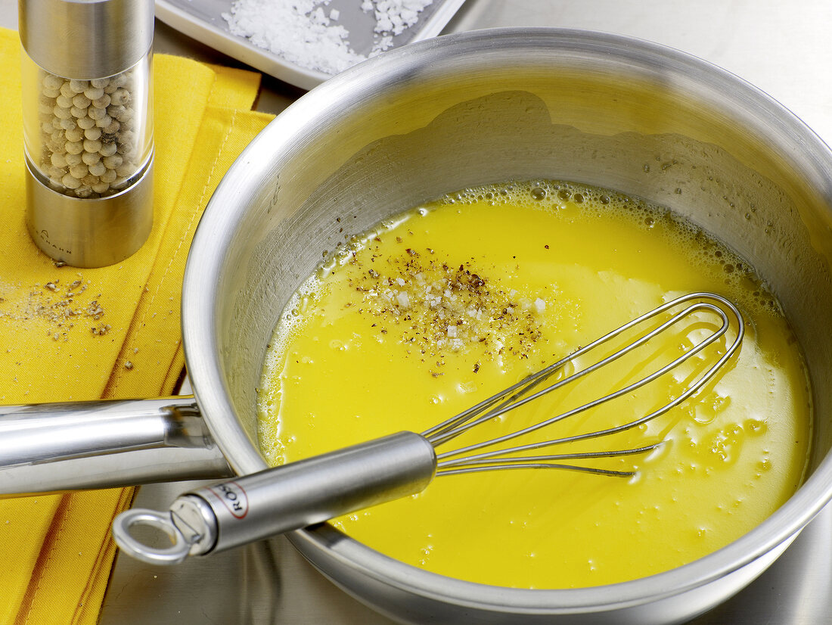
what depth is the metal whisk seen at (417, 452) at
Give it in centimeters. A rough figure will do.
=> roughly 36 cm
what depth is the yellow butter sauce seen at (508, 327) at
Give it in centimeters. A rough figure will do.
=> roughly 46 cm
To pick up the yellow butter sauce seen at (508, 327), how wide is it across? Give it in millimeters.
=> roughly 183 mm
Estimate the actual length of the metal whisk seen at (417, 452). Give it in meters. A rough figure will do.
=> roughly 0.17 m
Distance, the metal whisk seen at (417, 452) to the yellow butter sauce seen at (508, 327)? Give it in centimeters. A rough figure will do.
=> roughly 12 cm
